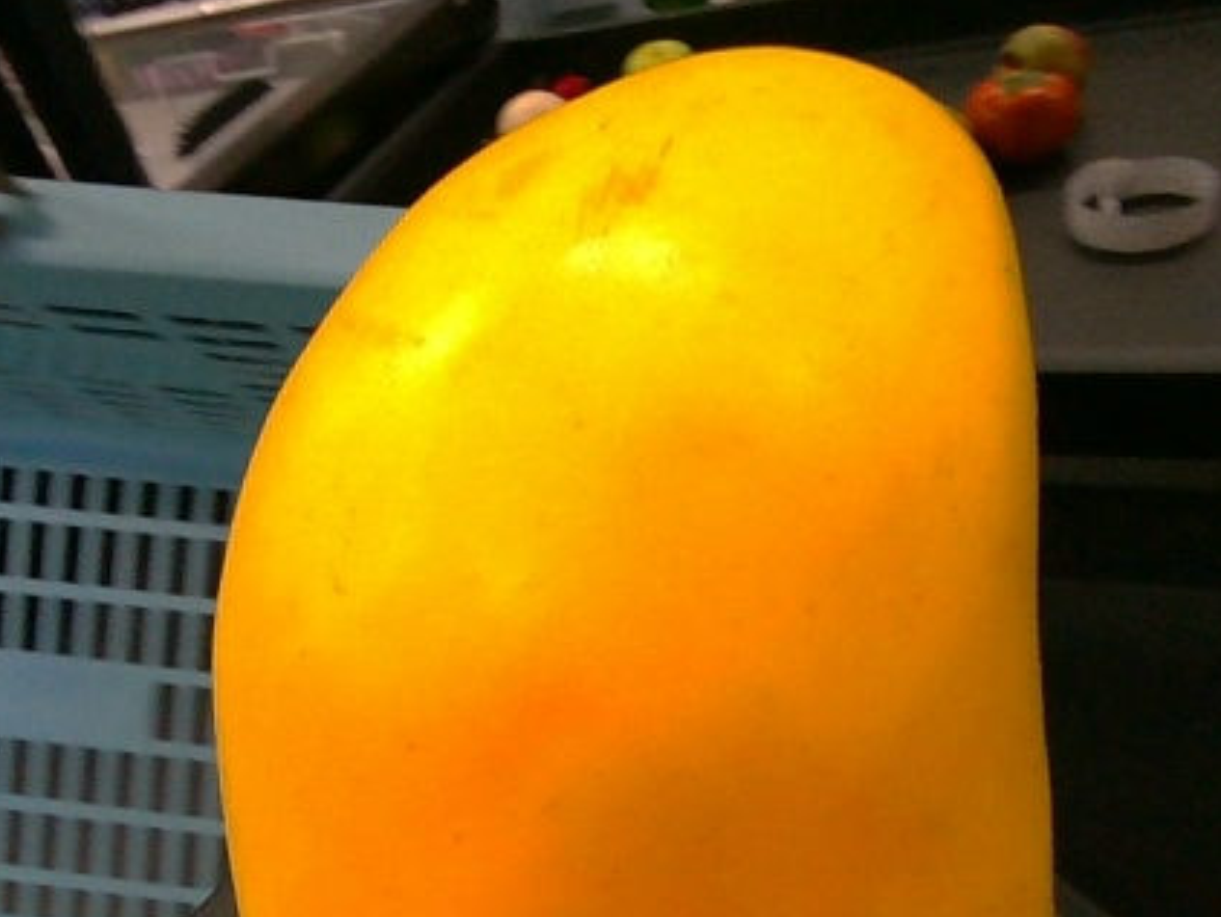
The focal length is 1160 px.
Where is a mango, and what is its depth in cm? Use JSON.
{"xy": [629, 718], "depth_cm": 6.1}
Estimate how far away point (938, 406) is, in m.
0.063
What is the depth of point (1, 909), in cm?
44.2
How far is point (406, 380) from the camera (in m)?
0.065
